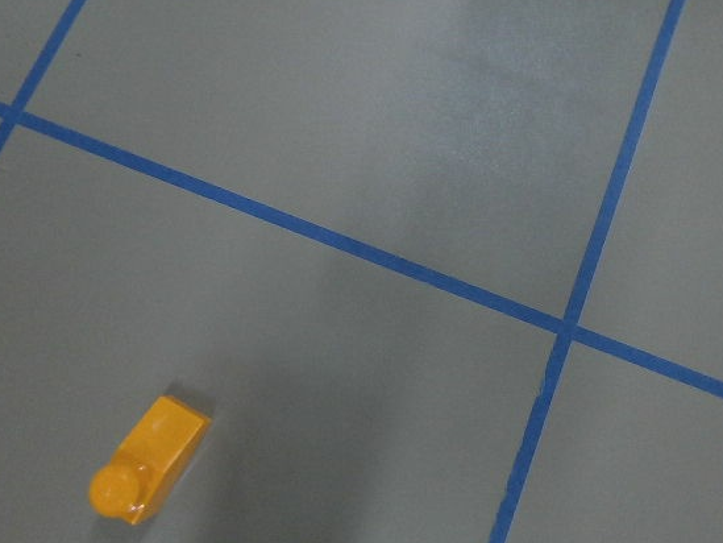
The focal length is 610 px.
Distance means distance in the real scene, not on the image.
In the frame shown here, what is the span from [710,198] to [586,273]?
0.103 meters

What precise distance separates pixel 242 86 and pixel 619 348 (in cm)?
30.7

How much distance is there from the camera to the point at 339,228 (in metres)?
0.404

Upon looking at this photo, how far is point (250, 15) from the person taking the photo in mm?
433

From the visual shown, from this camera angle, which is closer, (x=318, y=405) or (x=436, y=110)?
(x=318, y=405)

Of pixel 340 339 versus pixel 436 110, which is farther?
pixel 436 110

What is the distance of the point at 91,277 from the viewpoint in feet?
1.313

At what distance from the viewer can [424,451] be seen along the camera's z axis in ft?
1.238

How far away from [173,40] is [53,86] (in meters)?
0.087

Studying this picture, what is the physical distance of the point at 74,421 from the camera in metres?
0.384

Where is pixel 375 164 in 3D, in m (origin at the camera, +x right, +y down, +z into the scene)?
(0.010, -0.073, 0.411)

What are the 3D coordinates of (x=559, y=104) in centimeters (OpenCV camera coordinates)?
(13.8, -11.6, 41.7)

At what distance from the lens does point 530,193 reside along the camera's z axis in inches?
15.98

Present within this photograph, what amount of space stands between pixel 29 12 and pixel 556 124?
1.244 ft

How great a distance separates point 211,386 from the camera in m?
0.387

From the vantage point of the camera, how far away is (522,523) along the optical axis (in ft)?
1.210

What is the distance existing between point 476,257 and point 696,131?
0.593 feet

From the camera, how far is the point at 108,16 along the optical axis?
434mm

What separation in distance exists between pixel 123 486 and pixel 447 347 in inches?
7.89

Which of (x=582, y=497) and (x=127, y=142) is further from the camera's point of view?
(x=127, y=142)

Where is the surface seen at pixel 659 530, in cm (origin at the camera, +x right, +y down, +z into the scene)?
(18.1, 15.8, 36.6)
